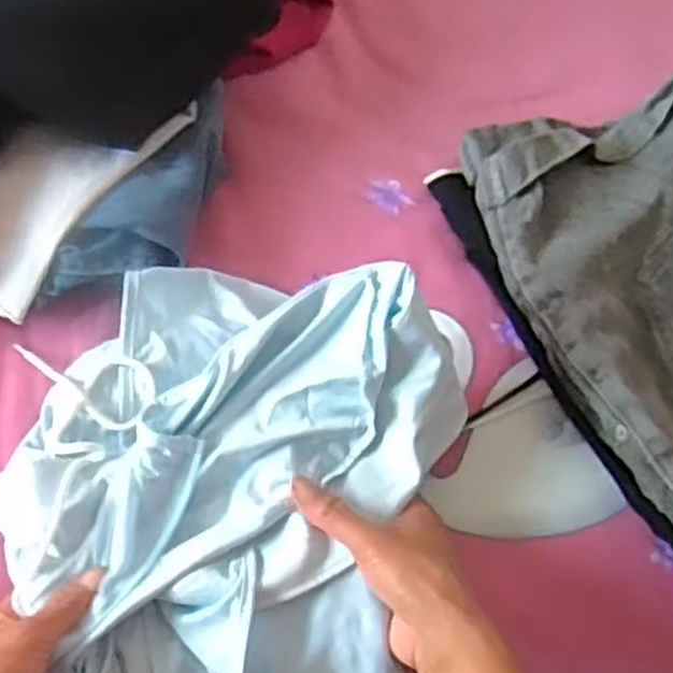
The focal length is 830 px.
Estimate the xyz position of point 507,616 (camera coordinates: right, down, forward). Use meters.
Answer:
(0.108, 0.177, 0.511)

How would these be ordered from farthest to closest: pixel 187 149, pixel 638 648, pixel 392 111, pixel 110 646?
pixel 392 111 > pixel 187 149 > pixel 638 648 > pixel 110 646

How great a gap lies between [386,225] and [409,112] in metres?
0.112

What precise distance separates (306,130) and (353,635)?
40.0 cm

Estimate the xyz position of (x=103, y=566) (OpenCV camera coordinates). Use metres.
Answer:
(-0.135, 0.133, 0.452)

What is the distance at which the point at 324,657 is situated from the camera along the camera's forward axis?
447mm

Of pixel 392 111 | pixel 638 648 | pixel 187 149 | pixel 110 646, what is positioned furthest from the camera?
pixel 392 111

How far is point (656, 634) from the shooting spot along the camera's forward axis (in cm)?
53.2

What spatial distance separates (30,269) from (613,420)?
0.379m

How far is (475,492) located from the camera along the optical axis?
53.6cm

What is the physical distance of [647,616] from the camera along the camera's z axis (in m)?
0.527

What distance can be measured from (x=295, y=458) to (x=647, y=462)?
20.2 cm

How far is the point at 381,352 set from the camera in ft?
1.594

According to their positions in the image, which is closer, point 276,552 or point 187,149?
point 276,552

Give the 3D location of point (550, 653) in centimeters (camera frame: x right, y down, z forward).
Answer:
(13.4, 19.9, 50.6)

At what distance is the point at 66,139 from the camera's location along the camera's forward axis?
1.878ft

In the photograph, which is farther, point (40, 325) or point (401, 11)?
point (401, 11)

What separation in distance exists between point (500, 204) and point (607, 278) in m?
0.086

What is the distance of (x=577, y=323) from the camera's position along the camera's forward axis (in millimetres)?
543

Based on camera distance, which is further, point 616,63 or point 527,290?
point 616,63

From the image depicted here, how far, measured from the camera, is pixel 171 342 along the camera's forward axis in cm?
52.9

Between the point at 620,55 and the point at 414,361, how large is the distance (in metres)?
0.379

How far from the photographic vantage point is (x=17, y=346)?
0.543 metres
